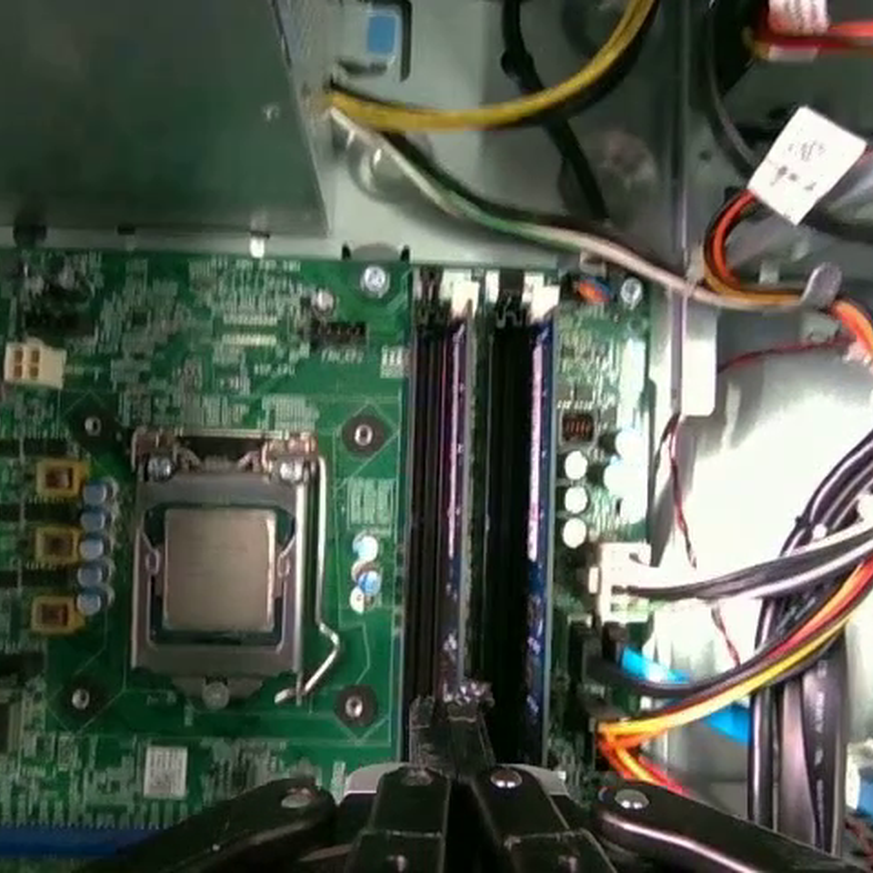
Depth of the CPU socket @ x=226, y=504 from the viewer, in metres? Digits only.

0.195

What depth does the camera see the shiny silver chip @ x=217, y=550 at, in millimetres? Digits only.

194

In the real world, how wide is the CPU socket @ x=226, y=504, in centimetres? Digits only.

4.6

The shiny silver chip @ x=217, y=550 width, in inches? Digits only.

1.2

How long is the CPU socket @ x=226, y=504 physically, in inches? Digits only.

2.7

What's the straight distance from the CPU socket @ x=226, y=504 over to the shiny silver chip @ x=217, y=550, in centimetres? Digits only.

1.2

